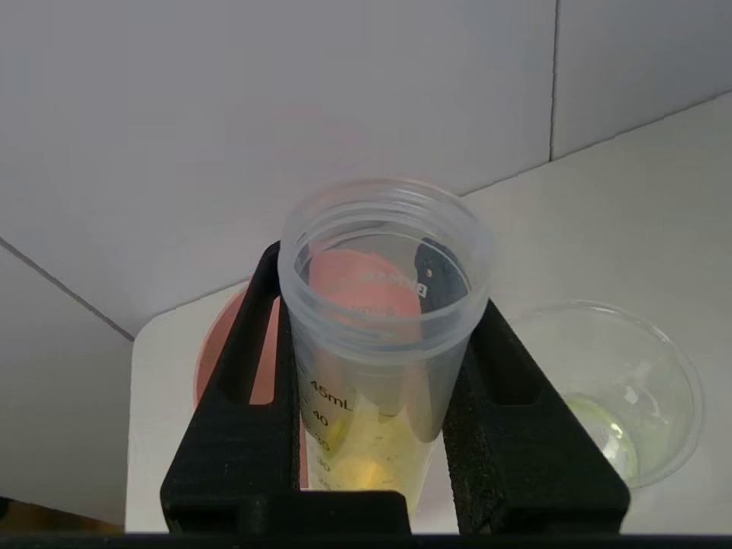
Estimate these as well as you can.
### How far does the camera sit from the spot at 187,200?
A. 0.346 metres B. 0.201 metres
A.

### The spot at 275,152 from the spot at 537,153, distance?
A. 0.216 metres B. 0.311 metres
A.

### Would the spot at 338,155 be more than 0.2 metres from the camera in this shot?
A. No B. Yes
B.

### Depth estimate for the spot at 275,152, please.
A. 0.338 metres B. 0.205 metres
A.

